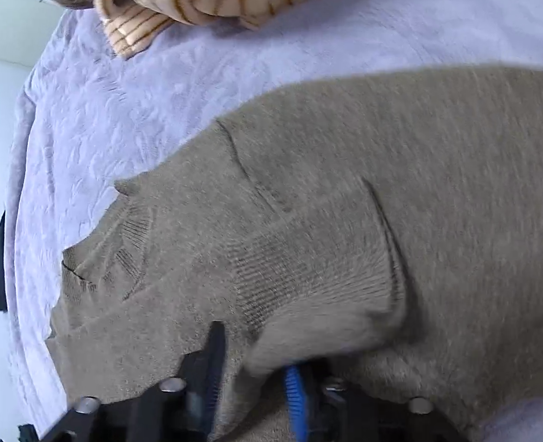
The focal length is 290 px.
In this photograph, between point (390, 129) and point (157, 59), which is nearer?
point (390, 129)

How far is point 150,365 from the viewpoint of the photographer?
159 mm

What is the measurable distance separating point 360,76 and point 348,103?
0.02 m

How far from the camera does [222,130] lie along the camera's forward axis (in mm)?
158

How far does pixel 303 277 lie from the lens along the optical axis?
118 mm

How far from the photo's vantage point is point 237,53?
0.16 m

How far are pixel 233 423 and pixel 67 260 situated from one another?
0.781 ft

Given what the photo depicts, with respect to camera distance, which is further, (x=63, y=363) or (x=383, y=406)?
(x=63, y=363)

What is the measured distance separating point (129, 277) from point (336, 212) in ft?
0.51

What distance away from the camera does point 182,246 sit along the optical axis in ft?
0.53

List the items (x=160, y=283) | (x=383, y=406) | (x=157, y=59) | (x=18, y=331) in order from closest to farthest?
(x=383, y=406), (x=160, y=283), (x=157, y=59), (x=18, y=331)

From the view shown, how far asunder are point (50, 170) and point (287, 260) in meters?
0.44

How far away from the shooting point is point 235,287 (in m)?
0.13

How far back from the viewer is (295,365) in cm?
9.1

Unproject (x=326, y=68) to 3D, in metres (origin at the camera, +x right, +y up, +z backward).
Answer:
(0.028, 0.077, -0.127)

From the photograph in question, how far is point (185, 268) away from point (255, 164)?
0.07 meters

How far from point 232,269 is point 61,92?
20.92 inches

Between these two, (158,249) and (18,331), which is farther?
(18,331)

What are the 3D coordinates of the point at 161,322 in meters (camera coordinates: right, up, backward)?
(-0.067, -0.061, -0.159)

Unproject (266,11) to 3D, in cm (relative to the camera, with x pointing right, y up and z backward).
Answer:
(-0.1, 13.9, -15.2)

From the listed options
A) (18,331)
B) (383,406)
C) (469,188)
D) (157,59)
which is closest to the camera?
(383,406)

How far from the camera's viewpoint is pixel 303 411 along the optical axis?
68 mm

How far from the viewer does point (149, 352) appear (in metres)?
0.16
